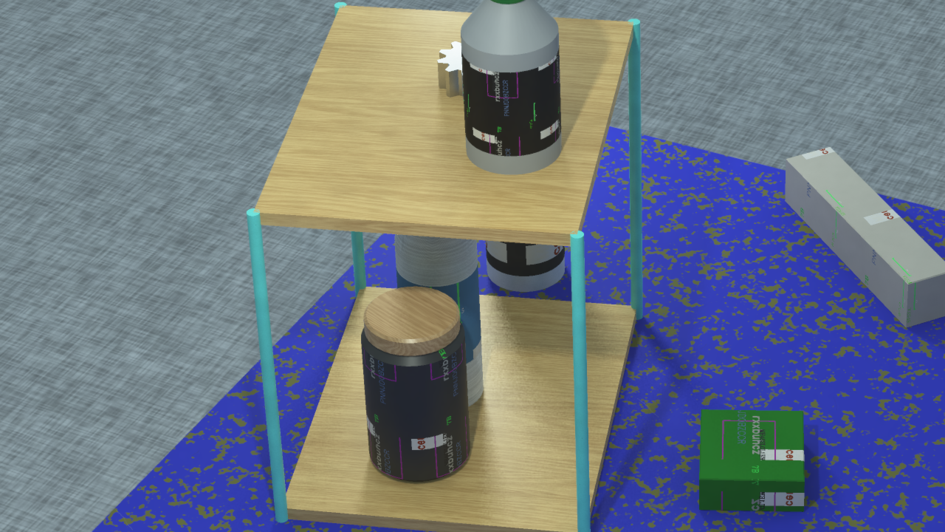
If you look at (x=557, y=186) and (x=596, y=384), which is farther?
(x=596, y=384)

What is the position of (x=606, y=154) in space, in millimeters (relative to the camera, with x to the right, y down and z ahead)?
(113, -94, 2630)

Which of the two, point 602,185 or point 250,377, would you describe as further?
point 602,185

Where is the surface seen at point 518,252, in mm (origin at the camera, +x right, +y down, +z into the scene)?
(36, -11, 2449)

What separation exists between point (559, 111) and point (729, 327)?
1.180ft

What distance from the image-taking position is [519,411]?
2.326 m

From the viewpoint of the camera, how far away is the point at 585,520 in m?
2.195

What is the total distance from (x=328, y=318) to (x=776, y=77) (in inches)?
73.76

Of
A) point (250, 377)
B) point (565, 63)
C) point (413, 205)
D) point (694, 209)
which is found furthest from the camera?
point (694, 209)

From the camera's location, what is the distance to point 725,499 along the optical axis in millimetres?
2231

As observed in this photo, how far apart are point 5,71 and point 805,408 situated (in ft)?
7.244

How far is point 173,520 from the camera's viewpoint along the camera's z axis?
7.389 ft

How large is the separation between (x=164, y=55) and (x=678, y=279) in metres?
1.973

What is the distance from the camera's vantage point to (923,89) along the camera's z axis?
4186 millimetres

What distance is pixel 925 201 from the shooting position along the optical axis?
396.4 centimetres

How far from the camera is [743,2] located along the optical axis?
172.97 inches

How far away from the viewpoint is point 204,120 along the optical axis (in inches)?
164.95

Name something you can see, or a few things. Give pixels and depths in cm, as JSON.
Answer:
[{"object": "box", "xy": [751, 460], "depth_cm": 223.7}]
